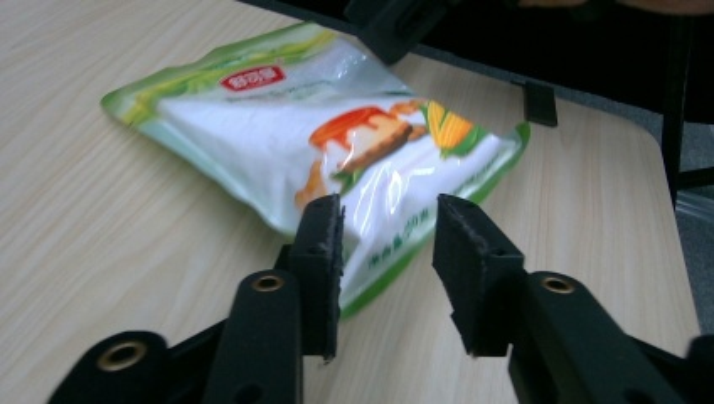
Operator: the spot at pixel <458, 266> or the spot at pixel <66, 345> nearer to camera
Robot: The spot at pixel <458, 266>
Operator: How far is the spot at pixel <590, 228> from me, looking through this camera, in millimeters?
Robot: 199 millimetres
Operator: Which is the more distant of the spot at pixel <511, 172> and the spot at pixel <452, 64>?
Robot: The spot at pixel <452, 64>
